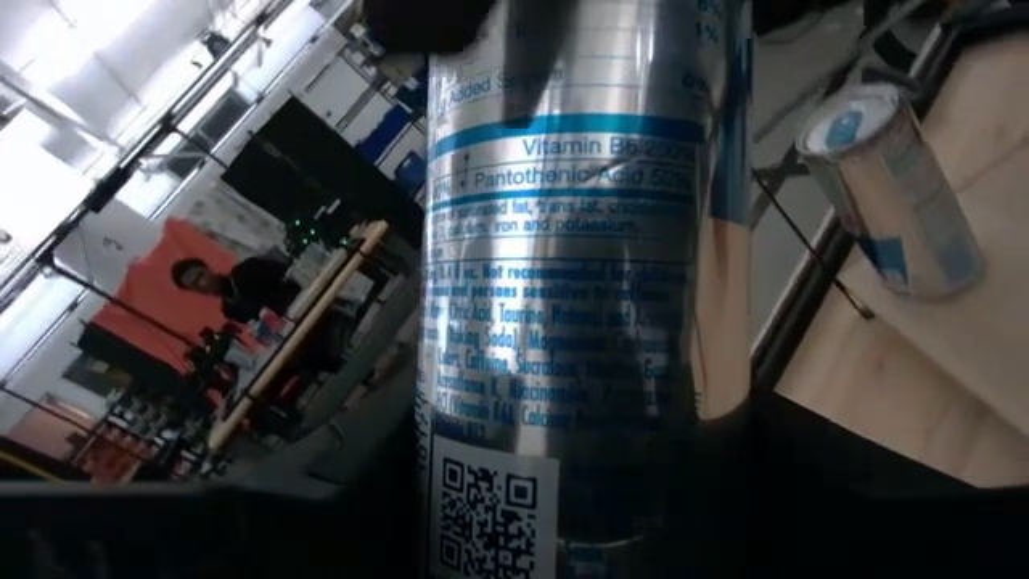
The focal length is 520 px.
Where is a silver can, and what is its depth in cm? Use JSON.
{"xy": [870, 158], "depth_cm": 27.3}
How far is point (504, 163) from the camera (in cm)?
6.5
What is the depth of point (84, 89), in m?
3.561
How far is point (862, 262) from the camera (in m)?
0.382
